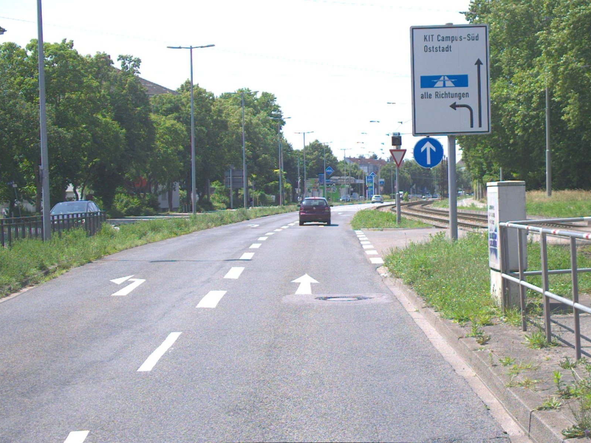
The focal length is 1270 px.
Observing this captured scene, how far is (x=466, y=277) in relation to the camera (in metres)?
17.4

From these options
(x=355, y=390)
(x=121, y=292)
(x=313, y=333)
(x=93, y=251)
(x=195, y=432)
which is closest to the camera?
(x=195, y=432)

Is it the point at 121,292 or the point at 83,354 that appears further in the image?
the point at 121,292

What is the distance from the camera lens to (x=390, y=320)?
49.8 ft

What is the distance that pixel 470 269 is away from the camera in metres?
18.3

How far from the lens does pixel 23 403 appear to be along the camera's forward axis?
9.40 metres

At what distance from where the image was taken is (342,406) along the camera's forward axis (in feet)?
30.1

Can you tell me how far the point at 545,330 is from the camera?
36.1 feet

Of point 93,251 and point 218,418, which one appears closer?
point 218,418

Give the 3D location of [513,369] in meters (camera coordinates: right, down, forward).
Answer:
(1.71, 1.15, 9.88)

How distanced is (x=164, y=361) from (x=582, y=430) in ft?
17.1

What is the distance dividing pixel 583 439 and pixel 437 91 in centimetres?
1761

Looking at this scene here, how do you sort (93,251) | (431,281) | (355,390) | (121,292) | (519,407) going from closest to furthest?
(519,407) < (355,390) < (431,281) < (121,292) < (93,251)

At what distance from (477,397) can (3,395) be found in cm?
359

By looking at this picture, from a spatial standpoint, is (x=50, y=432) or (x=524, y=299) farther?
(x=524, y=299)

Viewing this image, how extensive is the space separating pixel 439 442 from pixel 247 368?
11.0 ft

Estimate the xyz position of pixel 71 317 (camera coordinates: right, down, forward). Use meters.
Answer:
(-2.73, 1.16, 15.46)

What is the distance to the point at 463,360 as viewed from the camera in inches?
455

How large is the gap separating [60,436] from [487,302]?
7.17 metres

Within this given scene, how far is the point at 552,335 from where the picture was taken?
11012 millimetres

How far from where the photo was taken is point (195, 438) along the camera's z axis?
803cm

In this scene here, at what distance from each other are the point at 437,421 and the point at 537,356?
2.14 metres

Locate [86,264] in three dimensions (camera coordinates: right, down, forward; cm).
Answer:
(-442, 90, 2686)
